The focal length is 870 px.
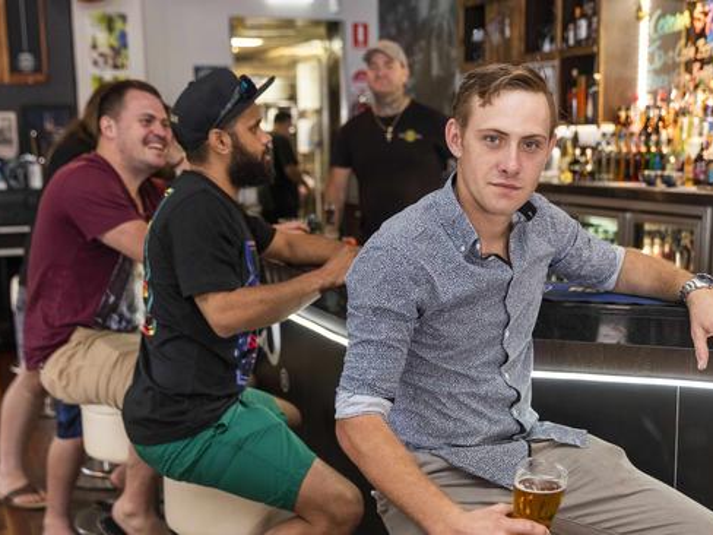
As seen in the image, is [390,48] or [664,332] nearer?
[664,332]

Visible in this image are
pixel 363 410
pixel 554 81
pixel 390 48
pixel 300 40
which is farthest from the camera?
pixel 300 40

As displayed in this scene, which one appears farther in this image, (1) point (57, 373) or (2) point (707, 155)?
(2) point (707, 155)

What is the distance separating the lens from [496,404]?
69.0 inches

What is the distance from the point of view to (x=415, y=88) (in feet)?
28.5

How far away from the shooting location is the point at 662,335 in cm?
198

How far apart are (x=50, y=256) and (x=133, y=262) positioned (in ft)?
0.92

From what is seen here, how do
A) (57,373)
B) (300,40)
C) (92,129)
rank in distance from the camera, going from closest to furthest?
(57,373) → (92,129) → (300,40)

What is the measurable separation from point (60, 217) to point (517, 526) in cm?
215

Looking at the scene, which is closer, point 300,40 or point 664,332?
point 664,332

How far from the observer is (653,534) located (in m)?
1.68

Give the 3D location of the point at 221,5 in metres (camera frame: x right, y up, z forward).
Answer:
(-1.25, 2.43, 8.16)

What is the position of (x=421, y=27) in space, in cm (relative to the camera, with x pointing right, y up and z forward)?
(63, 232, 841)

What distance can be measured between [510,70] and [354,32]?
7.28 meters

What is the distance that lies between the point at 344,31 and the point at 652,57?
3690 mm

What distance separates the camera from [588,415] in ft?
7.14

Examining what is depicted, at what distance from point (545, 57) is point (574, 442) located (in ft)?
15.6

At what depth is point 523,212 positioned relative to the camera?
1.85 meters

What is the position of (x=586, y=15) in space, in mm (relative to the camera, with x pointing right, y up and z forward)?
(1560, 1708, 5876)

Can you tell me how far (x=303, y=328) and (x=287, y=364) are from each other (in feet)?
1.16

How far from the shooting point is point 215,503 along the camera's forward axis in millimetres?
2163

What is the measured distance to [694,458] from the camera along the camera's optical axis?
211 centimetres

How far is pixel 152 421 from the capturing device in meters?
2.14
